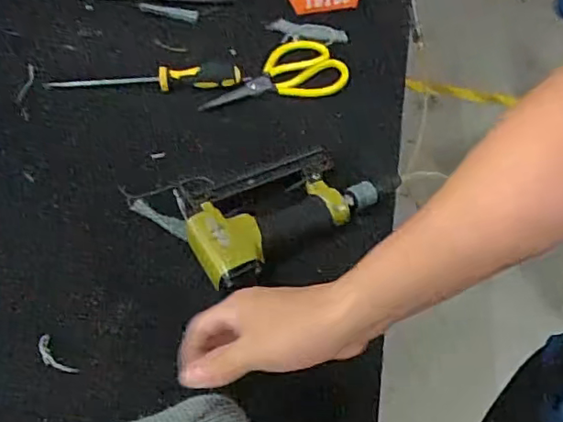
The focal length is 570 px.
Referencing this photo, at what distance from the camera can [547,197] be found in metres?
0.365

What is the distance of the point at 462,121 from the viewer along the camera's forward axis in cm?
184.5

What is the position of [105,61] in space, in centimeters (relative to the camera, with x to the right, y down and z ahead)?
(-24.7, -20.9, 80.7)

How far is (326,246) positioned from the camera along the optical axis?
2.076ft

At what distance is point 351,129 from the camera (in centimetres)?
77.1

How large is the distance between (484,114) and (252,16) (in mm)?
1288

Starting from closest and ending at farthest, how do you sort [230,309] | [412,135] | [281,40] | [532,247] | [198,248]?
1. [532,247]
2. [230,309]
3. [198,248]
4. [281,40]
5. [412,135]

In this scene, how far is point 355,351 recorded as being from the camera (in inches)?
16.57

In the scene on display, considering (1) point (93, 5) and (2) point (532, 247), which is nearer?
(2) point (532, 247)

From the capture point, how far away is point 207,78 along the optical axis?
75.0 cm

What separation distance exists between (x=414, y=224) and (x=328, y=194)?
260mm

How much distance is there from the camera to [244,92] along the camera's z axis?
29.49 inches

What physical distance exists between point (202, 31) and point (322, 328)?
57.3 cm

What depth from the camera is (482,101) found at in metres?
1.959

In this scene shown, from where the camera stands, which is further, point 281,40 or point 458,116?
point 458,116

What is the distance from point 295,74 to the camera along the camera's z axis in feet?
2.565

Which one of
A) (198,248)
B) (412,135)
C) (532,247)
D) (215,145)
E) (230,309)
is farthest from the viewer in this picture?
(412,135)

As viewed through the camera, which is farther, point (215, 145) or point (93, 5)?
point (93, 5)

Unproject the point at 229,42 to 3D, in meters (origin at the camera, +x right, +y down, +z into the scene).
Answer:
(-0.074, -0.241, 0.822)

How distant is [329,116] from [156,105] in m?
0.229

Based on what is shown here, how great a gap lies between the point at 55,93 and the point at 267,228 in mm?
336

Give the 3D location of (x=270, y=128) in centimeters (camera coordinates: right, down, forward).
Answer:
(-1.4, -10.8, 75.4)

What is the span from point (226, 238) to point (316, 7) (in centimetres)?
47.2
